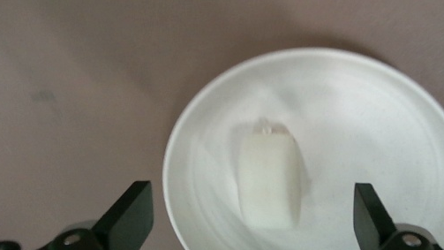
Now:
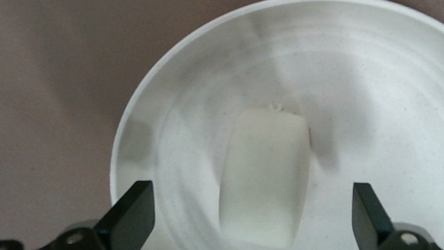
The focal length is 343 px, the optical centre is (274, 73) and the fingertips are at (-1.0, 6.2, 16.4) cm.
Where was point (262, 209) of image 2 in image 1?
[267, 203]
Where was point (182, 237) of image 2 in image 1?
[216, 225]
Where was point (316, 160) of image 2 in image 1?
[306, 162]
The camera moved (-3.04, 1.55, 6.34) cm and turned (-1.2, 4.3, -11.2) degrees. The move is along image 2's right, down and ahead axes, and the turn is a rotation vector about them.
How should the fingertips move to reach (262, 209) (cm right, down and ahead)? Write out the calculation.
In image 1: (267, 203)
Lens distortion: small
With the camera's turn undone = (267, 203) rotated by (1.2, -4.3, 11.2) degrees = (217, 189)
Parallax in x = 217 - 262 = -45 px
Pixels from centre = 217 - 274 = -57 px
Depth = (focal length × move right - pixels from centre × move ahead) / parallax = (343 × (-3.04) - (-57) × 6.34) / (-45) = (-1042.72 - (-361.38)) / (-45) = -681.34 / (-45) = 15.1 cm
Right of the camera = (x - centre x) × depth / focal length = (262 - 274) × 15.1 / 343 = -0.5 cm
Down from the camera = (y - centre y) × depth / focal length = (209 - 73) × 15.1 / 343 = 6.0 cm
Offset = (right, down, depth) - fingertips = (-0.5, 6.0, 15.1) - (-1.0, 6.2, 16.4) = (0.5, -0.2, -1.3) cm
Would closing now pinch that exact spot? yes
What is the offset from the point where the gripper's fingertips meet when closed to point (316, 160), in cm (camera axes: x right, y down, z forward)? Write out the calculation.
In image 1: (306, 162)
Lens distortion: small
With the camera's turn undone = (306, 162) rotated by (1.2, -4.3, 11.2) degrees = (263, 156)
Parallax in x = 263 - 316 = -53 px
Pixels from centre = 263 - 274 = -11 px
Depth = (focal length × move right - pixels from centre × move ahead) / parallax = (343 × (-3.04) - (-11) × 6.34) / (-53) = (-1042.72 - (-69.74)) / (-53) = -972.98 / (-53) = 18.4 cm
Right of the camera = (x - centre x) × depth / focal length = (316 - 274) × 18.4 / 343 = 2.3 cm
Down from the camera = (y - centre y) × depth / focal length = (160 - 73) × 18.4 / 343 = 4.7 cm
Offset = (right, down, depth) - fingertips = (2.3, 4.7, 18.4) - (-1.0, 6.2, 16.4) = (3.3, -1.5, 2.0) cm
Would closing now pinch that exact spot? no
